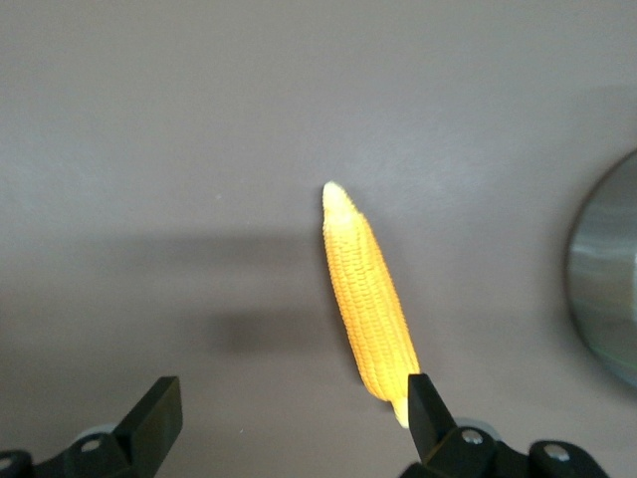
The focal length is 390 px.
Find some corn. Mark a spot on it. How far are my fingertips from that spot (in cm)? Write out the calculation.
Where the fingertips would meet: pixel (295, 380), depth: about 16.4 cm
Corn: pixel (365, 294), depth: about 29.2 cm
Ahead = object depth - fingertip depth = 29.2 - 16.4 = 12.8 cm
Right of the fingertips: about 4.5 cm
Down from the fingertips: about -1.9 cm
Total distance = sqrt(ahead^2 + right^2 + down^2) = sqrt(12.8^2 + 4.5^2 + (-1.9)^2) = 13.7 cm
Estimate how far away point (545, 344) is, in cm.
33.1
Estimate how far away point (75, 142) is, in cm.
32.7
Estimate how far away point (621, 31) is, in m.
0.308
